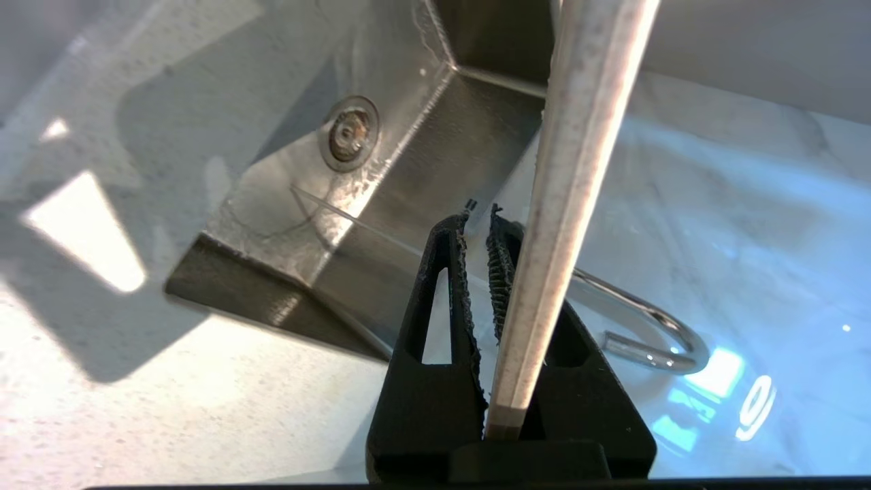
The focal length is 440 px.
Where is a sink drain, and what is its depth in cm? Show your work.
Location: (349, 128)
Edge pixels: (329, 166), (370, 101)
Apparent size = √((370 − 329)² + (166 − 101)²) = 77 px
Physical size ≈ 11.7 cm
Depth = focal length × physical size / apparent size = 440 × 11.7 / 77 = 66.9 cm
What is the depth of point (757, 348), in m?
0.587
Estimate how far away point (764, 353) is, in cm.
58.2
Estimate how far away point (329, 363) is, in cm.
47.5
